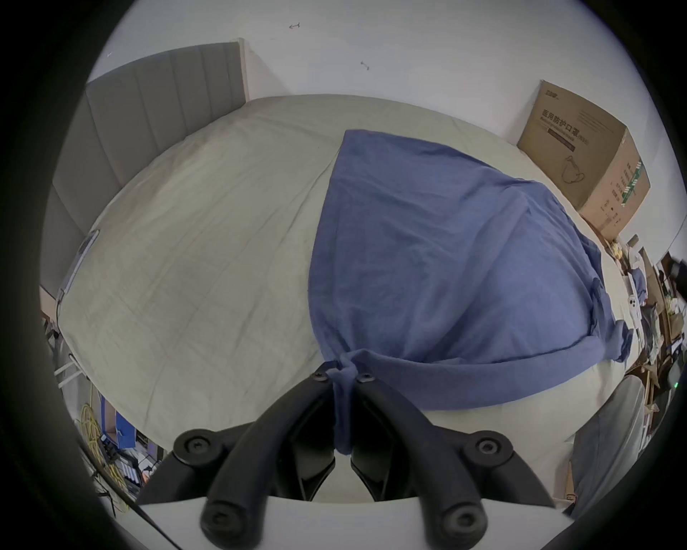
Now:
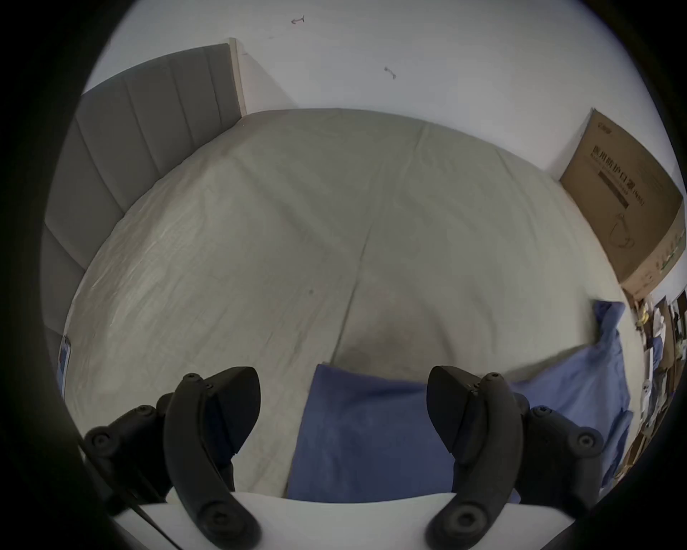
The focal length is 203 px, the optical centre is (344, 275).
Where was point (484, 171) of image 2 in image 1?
[432, 124]
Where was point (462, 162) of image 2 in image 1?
[415, 119]
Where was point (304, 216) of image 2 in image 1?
[314, 130]
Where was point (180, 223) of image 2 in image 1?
[227, 140]
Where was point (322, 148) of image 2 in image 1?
[318, 111]
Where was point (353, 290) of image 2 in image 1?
[344, 146]
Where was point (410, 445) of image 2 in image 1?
[385, 188]
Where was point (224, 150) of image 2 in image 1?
[245, 115]
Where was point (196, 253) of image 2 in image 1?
[247, 145]
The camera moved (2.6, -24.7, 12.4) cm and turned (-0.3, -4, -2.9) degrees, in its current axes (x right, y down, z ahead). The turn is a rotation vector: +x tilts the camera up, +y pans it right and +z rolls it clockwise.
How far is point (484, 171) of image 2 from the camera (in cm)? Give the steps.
Same point in image 1: (432, 124)
Lens distortion: too large to triangulate
Estimated depth ≈ 36.2 cm
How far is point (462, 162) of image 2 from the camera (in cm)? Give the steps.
Same point in image 1: (415, 119)
Lens distortion: too large to triangulate
Estimated depth ≈ 37.3 cm
